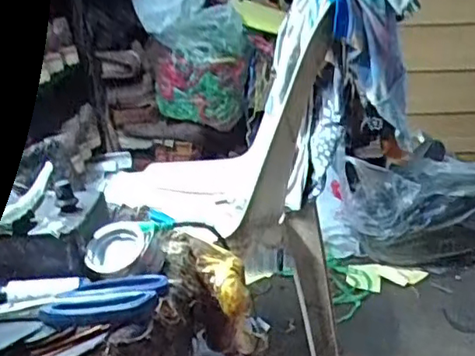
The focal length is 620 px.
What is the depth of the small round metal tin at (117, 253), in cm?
48.2
